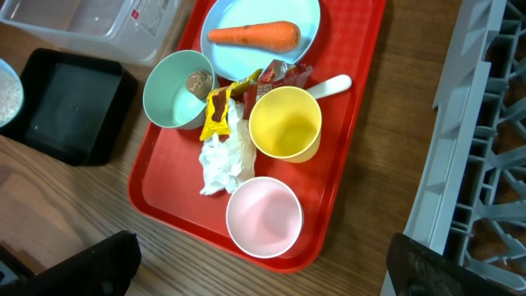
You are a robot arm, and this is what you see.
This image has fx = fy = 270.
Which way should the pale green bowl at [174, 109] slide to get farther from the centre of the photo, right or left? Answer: left
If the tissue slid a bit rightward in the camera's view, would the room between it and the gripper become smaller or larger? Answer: smaller
